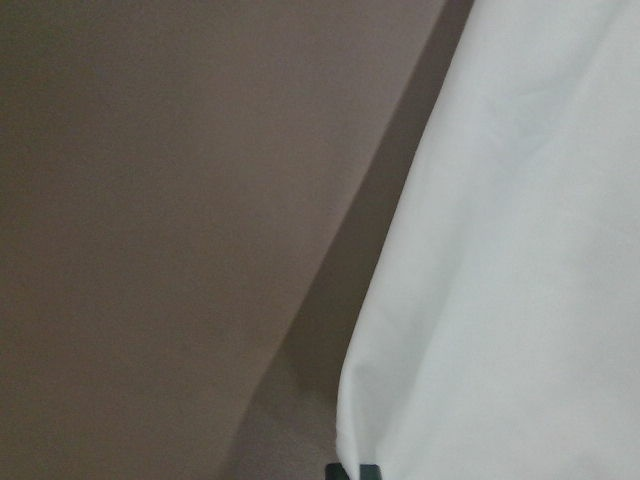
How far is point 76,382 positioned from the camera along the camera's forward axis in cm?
17.5

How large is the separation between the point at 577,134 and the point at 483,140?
0.154ft

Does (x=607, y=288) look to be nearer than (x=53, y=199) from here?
No

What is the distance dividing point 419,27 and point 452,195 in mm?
75

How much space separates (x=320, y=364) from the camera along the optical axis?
7.42 inches

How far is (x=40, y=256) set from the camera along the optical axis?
0.175m

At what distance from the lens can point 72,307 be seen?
17.6 cm

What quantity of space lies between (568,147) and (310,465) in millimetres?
175

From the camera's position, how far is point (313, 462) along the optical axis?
0.612 feet

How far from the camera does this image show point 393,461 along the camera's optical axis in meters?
0.178

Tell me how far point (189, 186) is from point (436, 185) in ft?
0.327

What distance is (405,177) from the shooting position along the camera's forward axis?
0.646ft

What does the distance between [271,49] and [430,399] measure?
0.156 m

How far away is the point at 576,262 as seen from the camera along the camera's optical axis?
0.204m

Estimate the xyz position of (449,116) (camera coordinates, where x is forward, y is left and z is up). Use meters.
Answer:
(0.194, -0.054, 0.053)

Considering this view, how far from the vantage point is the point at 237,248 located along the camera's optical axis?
186 mm

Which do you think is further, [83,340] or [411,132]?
[411,132]

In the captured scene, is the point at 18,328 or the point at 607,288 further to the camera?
the point at 607,288

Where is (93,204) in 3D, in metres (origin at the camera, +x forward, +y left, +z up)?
(0.178, 0.087, 0.015)

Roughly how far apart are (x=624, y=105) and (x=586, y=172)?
0.037m

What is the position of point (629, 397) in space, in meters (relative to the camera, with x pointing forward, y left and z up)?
(0.204, -0.137, -0.068)
